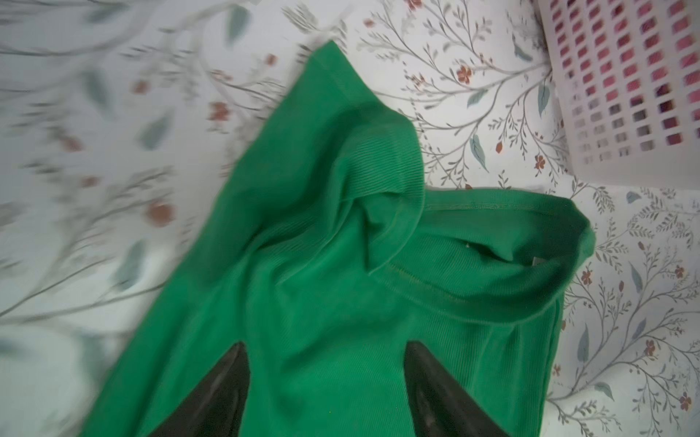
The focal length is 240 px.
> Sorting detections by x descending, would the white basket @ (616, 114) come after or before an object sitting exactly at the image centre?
before
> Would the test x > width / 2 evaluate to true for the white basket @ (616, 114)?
yes
